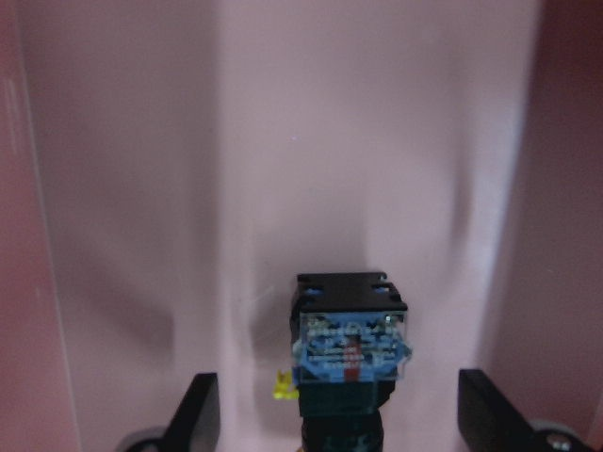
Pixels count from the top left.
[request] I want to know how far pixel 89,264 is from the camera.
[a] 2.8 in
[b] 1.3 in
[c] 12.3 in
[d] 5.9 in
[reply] d
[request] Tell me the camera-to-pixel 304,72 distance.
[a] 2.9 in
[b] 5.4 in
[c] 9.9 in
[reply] b
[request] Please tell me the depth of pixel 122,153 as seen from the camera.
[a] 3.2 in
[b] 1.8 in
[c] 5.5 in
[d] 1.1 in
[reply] c
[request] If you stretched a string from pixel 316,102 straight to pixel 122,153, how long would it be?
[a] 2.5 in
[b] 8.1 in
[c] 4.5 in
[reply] a
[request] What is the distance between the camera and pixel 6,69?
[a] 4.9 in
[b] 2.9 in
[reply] a
